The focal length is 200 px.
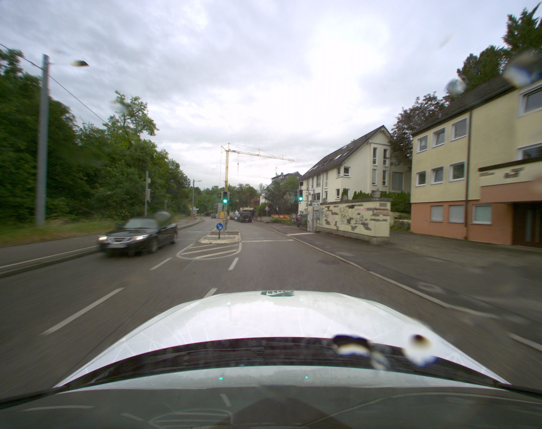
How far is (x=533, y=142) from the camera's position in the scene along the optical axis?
949cm

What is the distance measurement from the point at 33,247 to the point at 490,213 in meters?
21.7

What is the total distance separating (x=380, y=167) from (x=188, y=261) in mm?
27006

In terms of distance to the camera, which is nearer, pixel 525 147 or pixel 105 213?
pixel 525 147

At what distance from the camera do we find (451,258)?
6.69 meters

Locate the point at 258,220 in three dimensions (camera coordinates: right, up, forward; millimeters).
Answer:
(-3573, -1509, 45520)

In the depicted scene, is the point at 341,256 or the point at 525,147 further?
the point at 525,147

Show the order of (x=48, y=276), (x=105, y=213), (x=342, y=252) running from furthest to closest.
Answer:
(x=105, y=213) > (x=342, y=252) > (x=48, y=276)

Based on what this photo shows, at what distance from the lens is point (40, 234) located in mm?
9059

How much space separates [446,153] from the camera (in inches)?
539

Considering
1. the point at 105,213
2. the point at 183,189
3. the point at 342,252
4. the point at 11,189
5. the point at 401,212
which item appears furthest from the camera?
the point at 183,189

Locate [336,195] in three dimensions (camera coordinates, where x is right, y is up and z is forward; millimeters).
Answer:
(8127, 2345, 26813)

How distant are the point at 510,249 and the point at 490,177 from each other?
11.2ft

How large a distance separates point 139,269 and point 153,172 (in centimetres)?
2616

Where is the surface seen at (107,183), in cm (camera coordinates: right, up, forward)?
(-1569, 278, 1897)

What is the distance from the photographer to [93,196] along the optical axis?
17814mm

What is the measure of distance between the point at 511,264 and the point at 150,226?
14096 millimetres

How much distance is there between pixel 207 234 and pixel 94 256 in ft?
26.1

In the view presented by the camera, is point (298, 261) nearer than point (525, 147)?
Yes

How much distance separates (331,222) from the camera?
14.3 meters

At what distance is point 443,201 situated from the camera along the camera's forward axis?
13.9 metres

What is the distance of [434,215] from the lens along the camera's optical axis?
578 inches

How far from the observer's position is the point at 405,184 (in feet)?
91.2
